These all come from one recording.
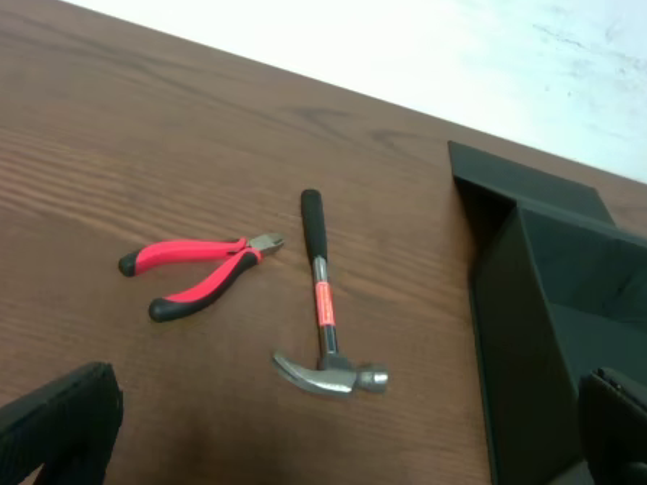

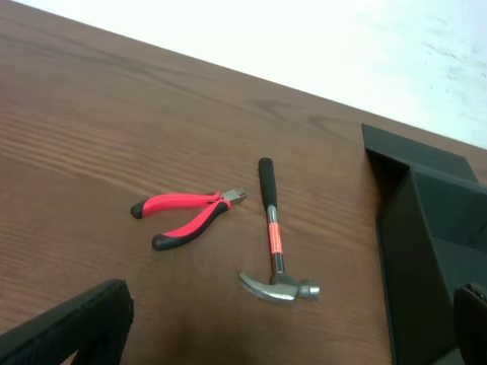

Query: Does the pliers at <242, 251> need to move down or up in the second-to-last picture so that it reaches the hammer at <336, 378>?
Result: down
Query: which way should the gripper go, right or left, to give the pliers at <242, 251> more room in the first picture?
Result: right
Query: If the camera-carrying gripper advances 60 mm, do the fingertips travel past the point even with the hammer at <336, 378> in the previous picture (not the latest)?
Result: no
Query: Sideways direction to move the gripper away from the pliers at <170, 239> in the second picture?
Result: right
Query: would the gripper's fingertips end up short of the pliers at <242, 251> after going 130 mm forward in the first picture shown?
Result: yes
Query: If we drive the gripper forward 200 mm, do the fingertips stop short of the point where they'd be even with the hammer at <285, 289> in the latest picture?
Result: no
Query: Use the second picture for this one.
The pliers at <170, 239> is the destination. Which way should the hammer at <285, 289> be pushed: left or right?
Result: left
